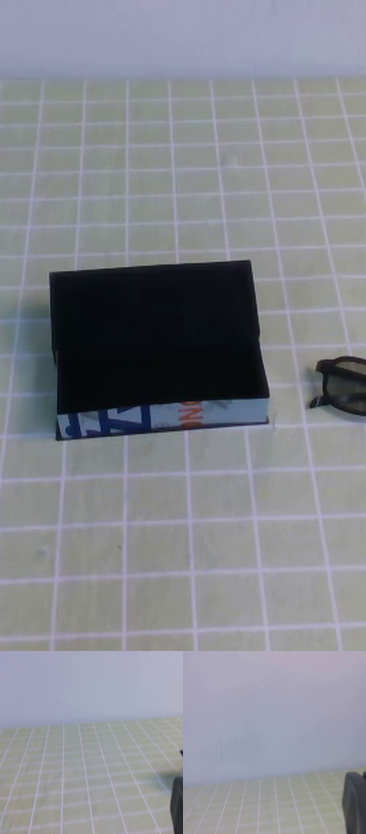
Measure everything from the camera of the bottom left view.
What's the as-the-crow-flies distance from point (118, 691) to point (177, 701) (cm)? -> Just about 21.0 cm.
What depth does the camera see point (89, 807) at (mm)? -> Roughly 400 mm.
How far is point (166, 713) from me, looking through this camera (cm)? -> The camera is 79.9 cm from point (166, 713).
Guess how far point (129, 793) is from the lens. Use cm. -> 43.0 cm, roughly.
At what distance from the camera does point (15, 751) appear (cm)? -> Close to 62.2 cm.
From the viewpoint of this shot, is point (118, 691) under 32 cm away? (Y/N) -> N.
